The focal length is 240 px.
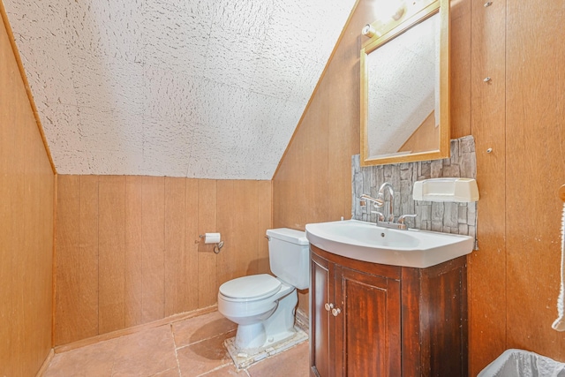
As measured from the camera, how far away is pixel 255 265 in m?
2.35

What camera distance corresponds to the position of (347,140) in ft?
5.19

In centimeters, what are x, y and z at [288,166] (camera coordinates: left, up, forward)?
(-5, 20, 219)

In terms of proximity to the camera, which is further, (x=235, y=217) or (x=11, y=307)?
(x=235, y=217)

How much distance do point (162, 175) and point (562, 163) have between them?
218 cm

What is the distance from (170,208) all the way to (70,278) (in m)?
0.77

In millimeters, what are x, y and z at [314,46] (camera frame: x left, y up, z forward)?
(-212, 933, 1604)

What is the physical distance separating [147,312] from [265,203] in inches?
51.2

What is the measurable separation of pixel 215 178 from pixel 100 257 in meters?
1.01

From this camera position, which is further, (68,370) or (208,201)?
(208,201)

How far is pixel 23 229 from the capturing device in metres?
1.18

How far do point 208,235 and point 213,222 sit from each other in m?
0.13

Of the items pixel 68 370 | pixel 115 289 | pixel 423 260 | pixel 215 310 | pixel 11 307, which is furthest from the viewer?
pixel 215 310

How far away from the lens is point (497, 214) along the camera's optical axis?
924 millimetres

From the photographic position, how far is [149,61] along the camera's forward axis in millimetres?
1323

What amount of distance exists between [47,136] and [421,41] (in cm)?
209

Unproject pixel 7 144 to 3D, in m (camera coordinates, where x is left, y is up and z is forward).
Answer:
(1.18, 0.19, 1.05)

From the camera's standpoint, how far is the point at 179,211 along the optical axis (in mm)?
2025

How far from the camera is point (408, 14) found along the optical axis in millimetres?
1187

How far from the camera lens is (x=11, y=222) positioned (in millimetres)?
1068

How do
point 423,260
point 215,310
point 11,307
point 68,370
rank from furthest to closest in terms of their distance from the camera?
point 215,310
point 68,370
point 11,307
point 423,260

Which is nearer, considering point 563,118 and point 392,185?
point 563,118

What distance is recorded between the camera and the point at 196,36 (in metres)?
1.32
